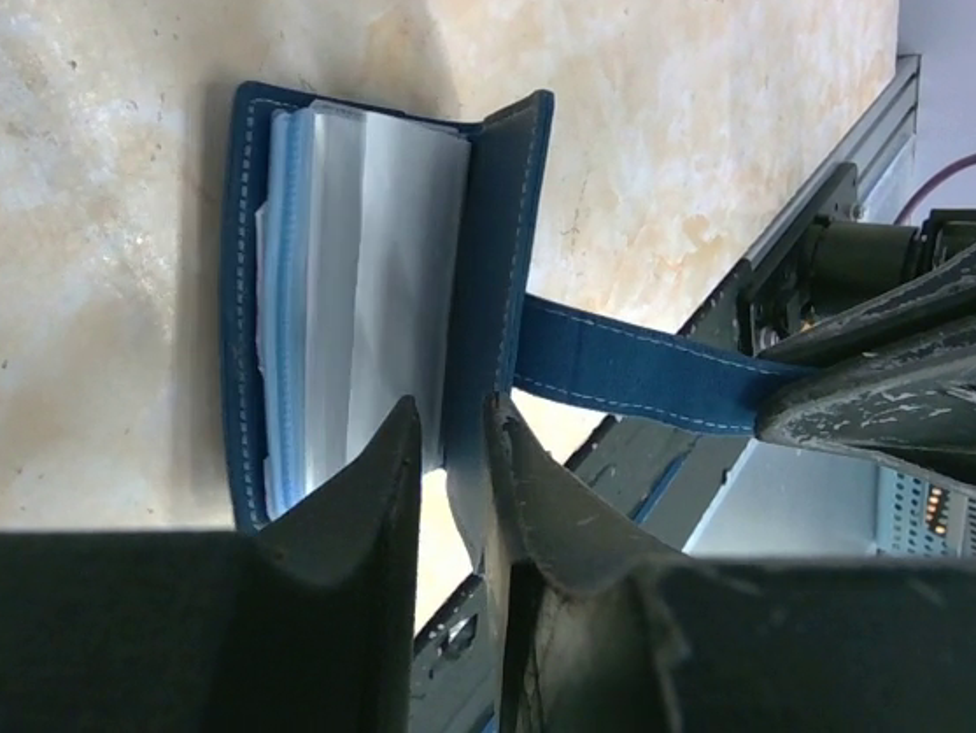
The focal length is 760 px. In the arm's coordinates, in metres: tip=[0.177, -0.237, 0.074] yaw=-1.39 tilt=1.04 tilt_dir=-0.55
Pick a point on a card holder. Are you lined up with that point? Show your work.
Card holder: at (594, 363)
Spot straight below the gripper: (322, 375)
Offset right in the image ≈ 0.024 m
Offset up in the image ≈ 0.008 m
Image right, in the arm's axes = (cos(yaw), sin(yaw)) = (cos(-1.39), sin(-1.39)) = (0.180, -0.984)
Image up, in the arm's axes = (-sin(yaw), cos(yaw)) = (0.984, 0.180)
Move = offset right * image right + offset up * image up = 0.024 * (0.180, -0.984) + 0.008 * (0.984, 0.180) = (0.012, -0.022) m
New position = tip + move = (0.177, -0.237) + (0.012, -0.022) = (0.189, -0.259) m
Distance to move = sqrt(0.012^2 + (-0.022)^2) = 0.025 m
Lined up (within 0.02 m)? 0.025 >= 0.02, so no
